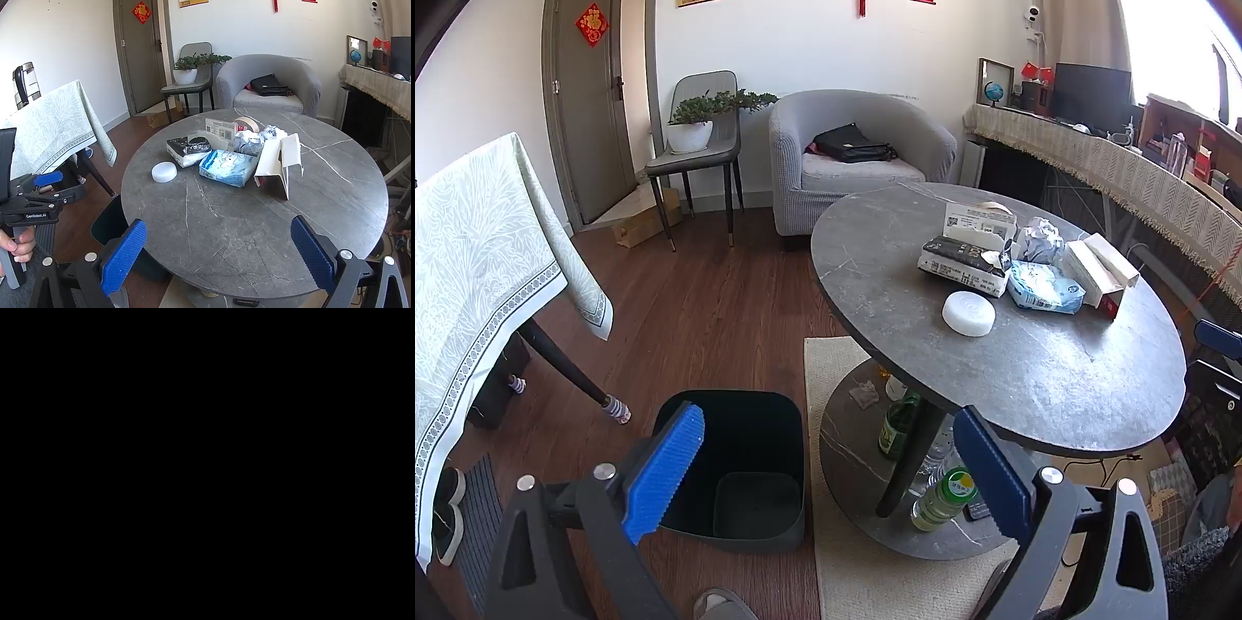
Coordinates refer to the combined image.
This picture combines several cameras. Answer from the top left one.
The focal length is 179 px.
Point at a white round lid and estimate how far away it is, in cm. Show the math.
Location: (164, 171)
Edges: (151, 176), (176, 168)
Span in pixels = sqrt((176 - 151)**2 + (176 - 168)**2) = 26 px
Physical span ~ 4.0 cm
Depth = focal length * physical span / span in pixels = 179 * 4.0 / 26 = 27.5 cm
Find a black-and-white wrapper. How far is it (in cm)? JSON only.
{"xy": [187, 149], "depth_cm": 26.3}
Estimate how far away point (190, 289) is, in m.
0.439
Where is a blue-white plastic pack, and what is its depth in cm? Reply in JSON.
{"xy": [229, 167], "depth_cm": 25.7}
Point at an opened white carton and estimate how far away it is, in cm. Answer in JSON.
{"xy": [280, 164], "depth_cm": 20.5}
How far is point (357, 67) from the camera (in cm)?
94.5
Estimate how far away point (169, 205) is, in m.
0.219
